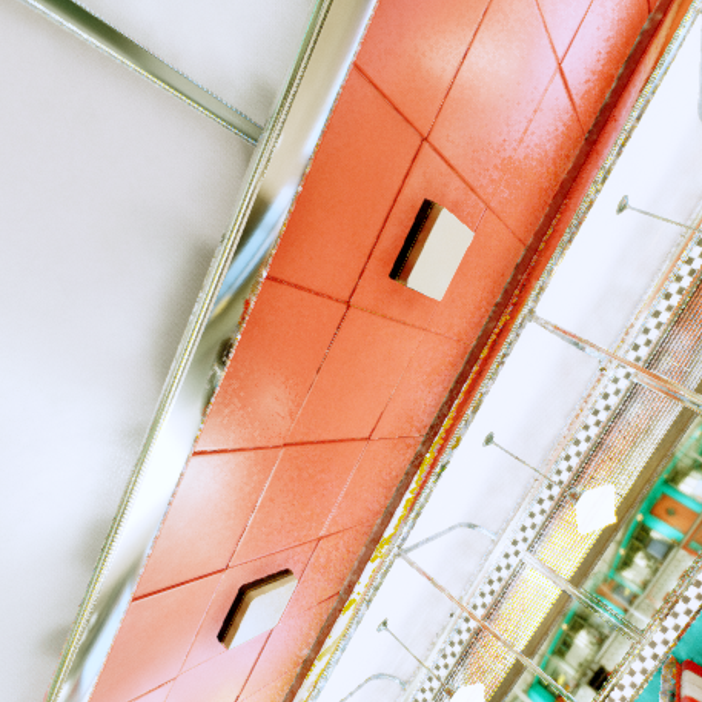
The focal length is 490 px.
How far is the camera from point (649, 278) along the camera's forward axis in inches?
162

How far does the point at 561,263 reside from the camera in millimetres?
3186

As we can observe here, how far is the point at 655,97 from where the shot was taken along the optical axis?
9.85 ft

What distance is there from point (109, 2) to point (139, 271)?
1.62 ft

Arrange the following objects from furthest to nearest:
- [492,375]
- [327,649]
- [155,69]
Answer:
[327,649] > [492,375] > [155,69]

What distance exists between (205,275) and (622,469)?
417cm

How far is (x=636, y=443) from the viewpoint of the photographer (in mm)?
4053

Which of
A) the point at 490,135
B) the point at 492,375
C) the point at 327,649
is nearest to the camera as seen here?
the point at 490,135

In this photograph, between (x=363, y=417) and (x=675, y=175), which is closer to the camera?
(x=363, y=417)

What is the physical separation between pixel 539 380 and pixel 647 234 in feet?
5.00

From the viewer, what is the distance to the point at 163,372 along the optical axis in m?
1.38

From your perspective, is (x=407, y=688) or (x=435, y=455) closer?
(x=435, y=455)

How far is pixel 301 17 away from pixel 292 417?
1347mm

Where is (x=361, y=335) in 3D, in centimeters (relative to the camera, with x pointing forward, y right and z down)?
(214, 6, -6)

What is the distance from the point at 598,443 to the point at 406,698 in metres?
3.41

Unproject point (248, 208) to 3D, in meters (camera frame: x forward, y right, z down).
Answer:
(1.23, -0.23, -0.33)

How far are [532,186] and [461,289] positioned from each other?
2.20 feet

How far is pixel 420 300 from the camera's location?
92.9 inches

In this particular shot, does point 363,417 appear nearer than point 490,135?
No

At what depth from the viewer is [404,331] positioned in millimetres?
2372

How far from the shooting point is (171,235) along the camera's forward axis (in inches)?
48.3

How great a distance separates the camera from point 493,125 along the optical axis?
2.13 metres

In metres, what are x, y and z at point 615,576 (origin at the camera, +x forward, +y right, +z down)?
(4.05, 2.39, 2.04)
